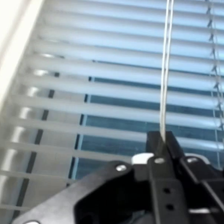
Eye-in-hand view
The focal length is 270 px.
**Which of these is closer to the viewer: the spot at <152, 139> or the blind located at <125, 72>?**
The spot at <152, 139>.

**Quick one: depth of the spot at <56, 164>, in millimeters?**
248 mm.

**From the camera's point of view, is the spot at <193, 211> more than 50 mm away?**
Yes.

